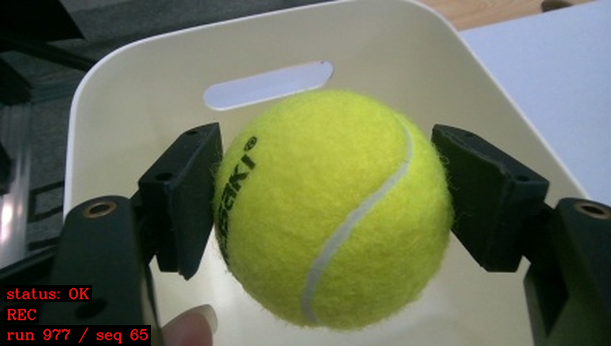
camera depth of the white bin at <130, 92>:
6 in.
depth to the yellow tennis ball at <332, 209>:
3 in.
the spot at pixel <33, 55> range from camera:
41 in.
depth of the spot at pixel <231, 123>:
8 in.
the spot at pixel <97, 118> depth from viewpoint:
6 in.
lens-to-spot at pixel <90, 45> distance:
50 in.
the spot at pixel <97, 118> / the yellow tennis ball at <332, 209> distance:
5 in.
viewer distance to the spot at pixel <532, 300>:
3 in.
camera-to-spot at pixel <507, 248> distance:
3 in.
